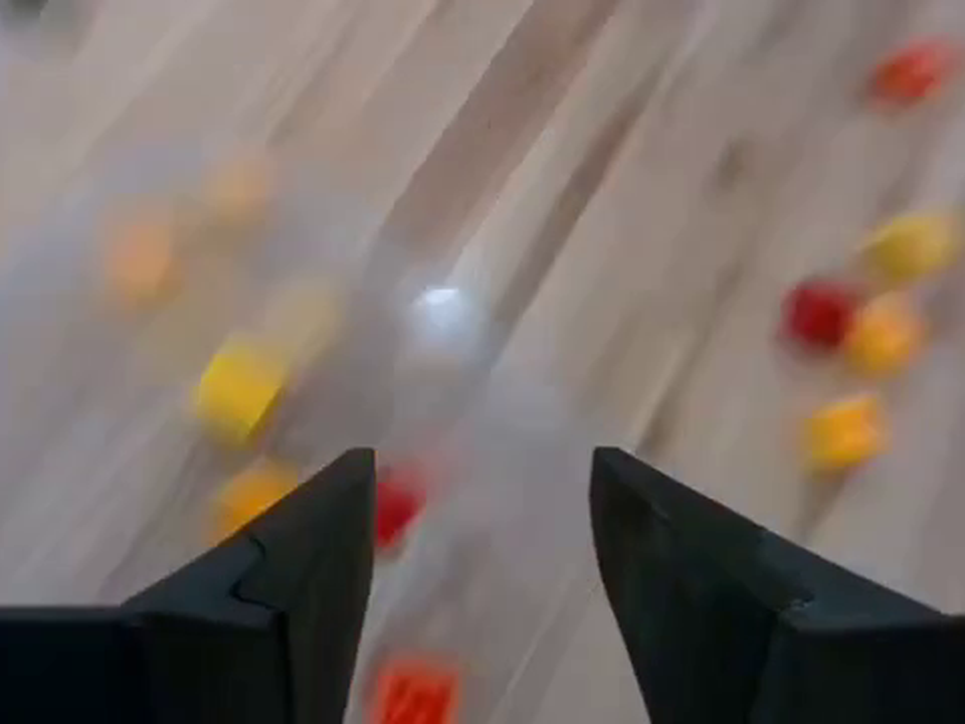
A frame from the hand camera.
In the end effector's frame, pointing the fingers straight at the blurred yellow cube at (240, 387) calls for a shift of 9 centimeters to the left and 5 centimeters down.
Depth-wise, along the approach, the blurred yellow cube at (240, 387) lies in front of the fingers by 17 centimeters.
